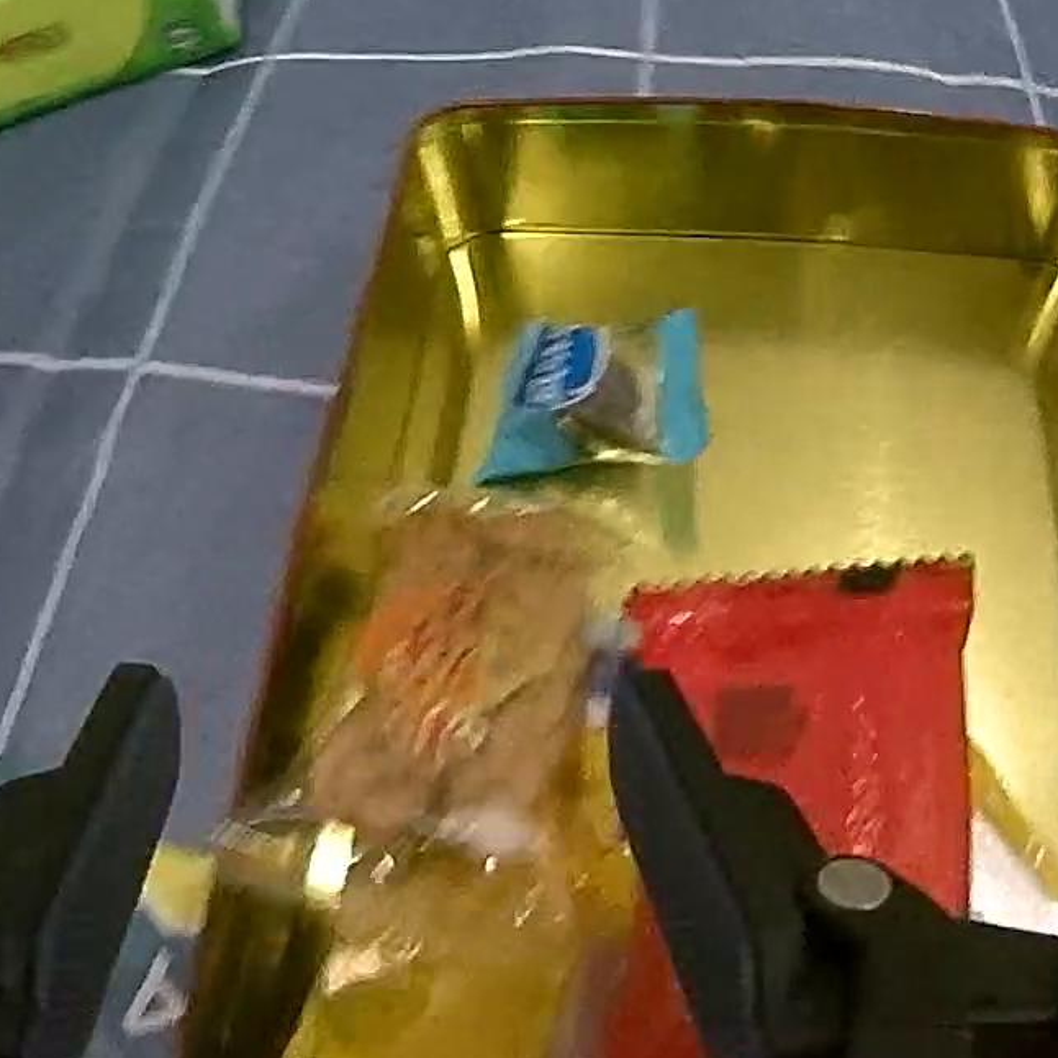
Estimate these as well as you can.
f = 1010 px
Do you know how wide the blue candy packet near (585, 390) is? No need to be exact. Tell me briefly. My estimate is 3 centimeters.
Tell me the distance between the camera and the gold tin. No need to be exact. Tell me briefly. Around 22 centimeters.
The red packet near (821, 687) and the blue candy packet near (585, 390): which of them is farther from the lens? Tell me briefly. The blue candy packet is further away.
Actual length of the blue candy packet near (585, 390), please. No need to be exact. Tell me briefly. Best guess, 4 centimeters.
